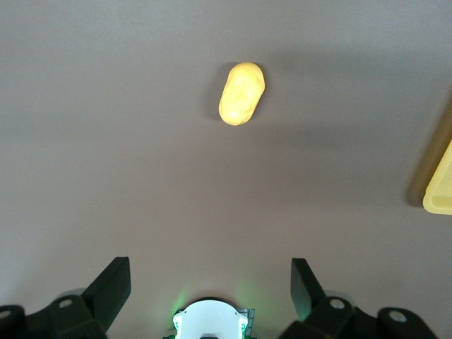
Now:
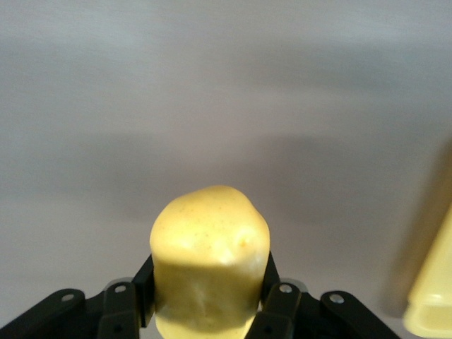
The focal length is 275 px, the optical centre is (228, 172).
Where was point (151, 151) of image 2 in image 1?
[288, 81]
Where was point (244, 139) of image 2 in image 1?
[345, 75]
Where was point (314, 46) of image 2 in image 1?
[396, 18]
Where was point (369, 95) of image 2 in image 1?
[423, 49]
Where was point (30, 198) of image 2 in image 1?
[204, 111]
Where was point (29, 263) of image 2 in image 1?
[189, 159]
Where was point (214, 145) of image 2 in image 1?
[327, 78]
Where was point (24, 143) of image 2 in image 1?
[211, 73]
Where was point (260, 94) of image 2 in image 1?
[360, 47]
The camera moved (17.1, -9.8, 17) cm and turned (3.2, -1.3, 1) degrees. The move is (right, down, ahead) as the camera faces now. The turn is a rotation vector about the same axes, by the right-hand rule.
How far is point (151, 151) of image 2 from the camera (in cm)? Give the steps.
Same point in image 1: (288, 81)
Lens distortion: small
With the camera's turn undone = (288, 81) rotated by (-3.2, 1.3, -1) degrees = (292, 96)
Disparity in x = 292 - 151 = 141 px
Pixels from centre = 292 - 228 = 64 px
Depth = (focal length * move right - pixels from centre * move ahead) / disparity = (275 * 17.1 - 64 * 17) / 141 = (4702.5 - 1088) / 141 = 3614.5 / 141 = 25.6 cm
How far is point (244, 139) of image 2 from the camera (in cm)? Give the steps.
Same point in image 1: (345, 75)
Lens distortion: small
With the camera's turn undone = (345, 75) rotated by (-3.2, 1.3, -1) degrees = (349, 89)
Disparity in x = 349 - 244 = 105 px
Pixels from centre = 349 - 228 = 121 px
Depth = (focal length * move right - pixels from centre * move ahead) / disparity = (275 * 17.1 - 121 * 17) / 105 = (4702.5 - 2057) / 105 = 2645.5 / 105 = 25.2 cm
